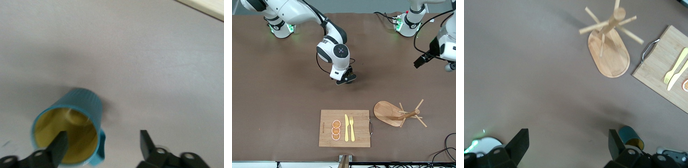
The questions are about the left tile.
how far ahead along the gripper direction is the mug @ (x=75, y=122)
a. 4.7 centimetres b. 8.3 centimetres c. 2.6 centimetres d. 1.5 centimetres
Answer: b. 8.3 centimetres
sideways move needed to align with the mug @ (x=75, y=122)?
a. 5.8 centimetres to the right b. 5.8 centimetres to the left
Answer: b. 5.8 centimetres to the left
